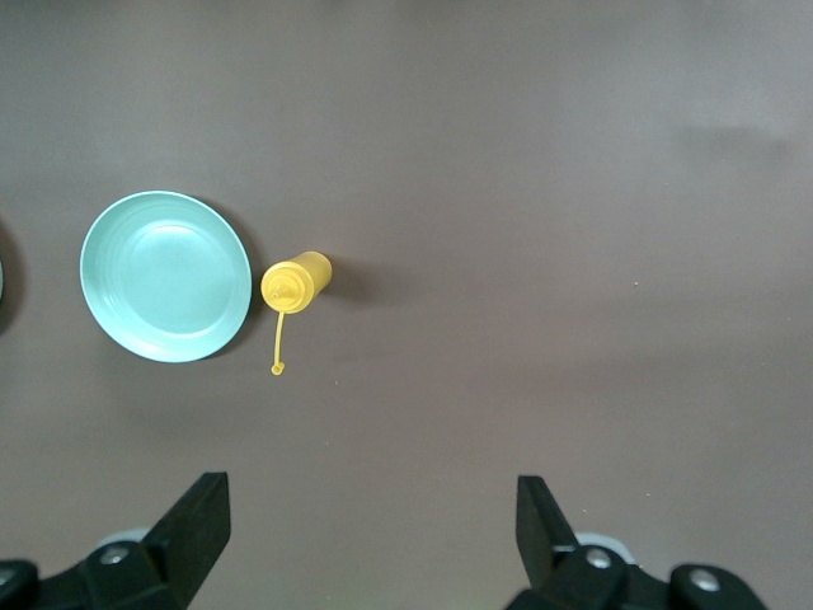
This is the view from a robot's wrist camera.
If the gripper moves 20 cm in the direction it points, is it still short of the yellow squeeze bottle, or not? Return a boolean.
true
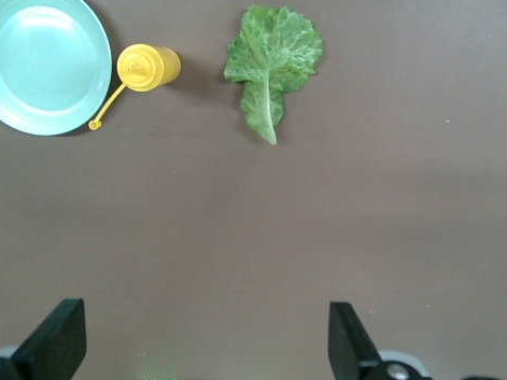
If the gripper moves 20 cm in the direction it points, is it still short of the green lettuce leaf, or not? Return a boolean.
true
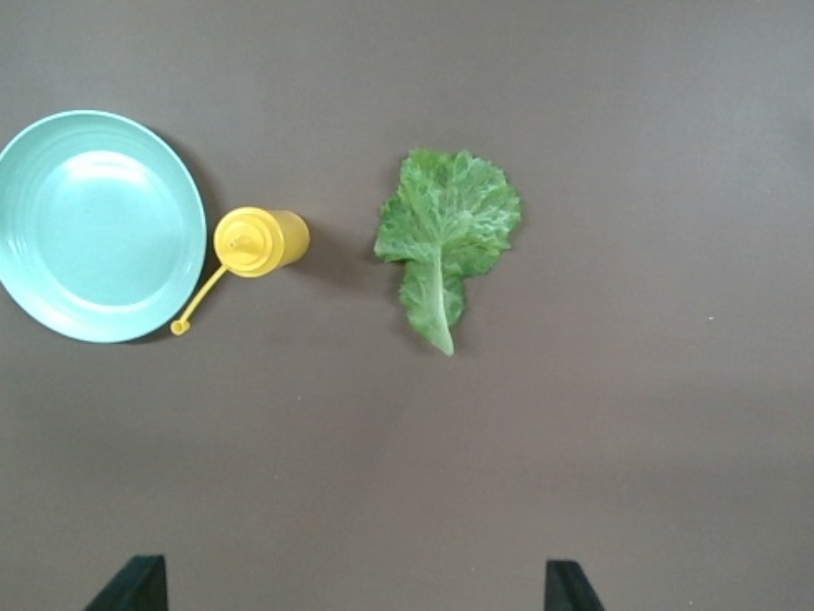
If the gripper moves 52 cm in the direction it points, is it still short of the yellow bottle, or not? Return a boolean.
false
